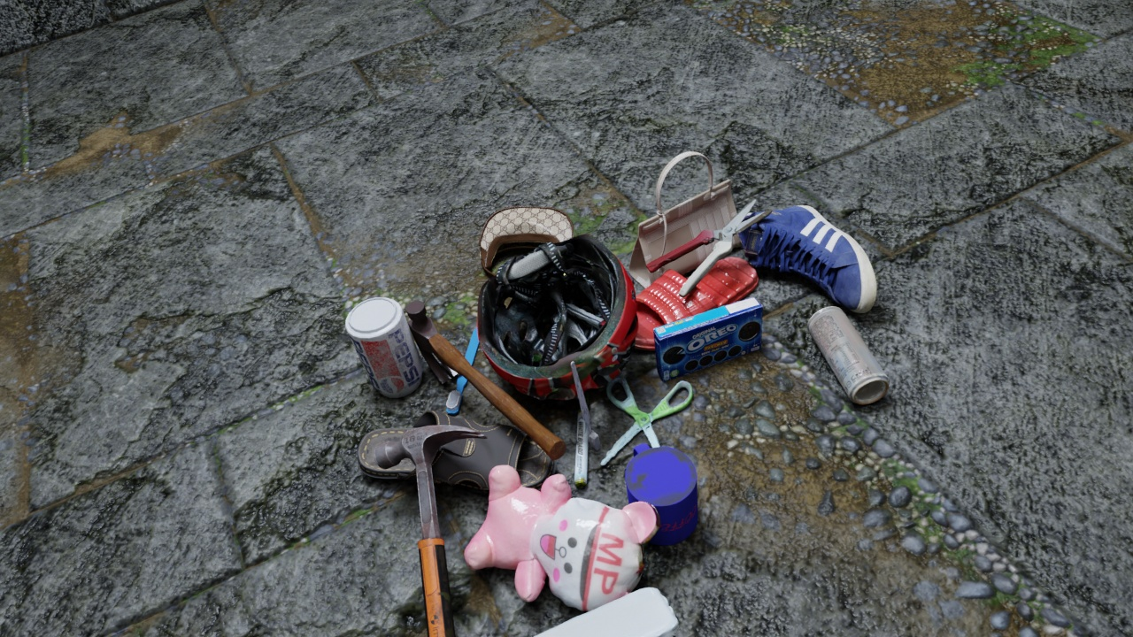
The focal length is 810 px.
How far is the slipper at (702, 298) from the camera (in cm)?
118.0
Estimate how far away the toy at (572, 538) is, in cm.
90.4
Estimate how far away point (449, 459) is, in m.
0.986
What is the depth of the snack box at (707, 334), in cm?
109.7
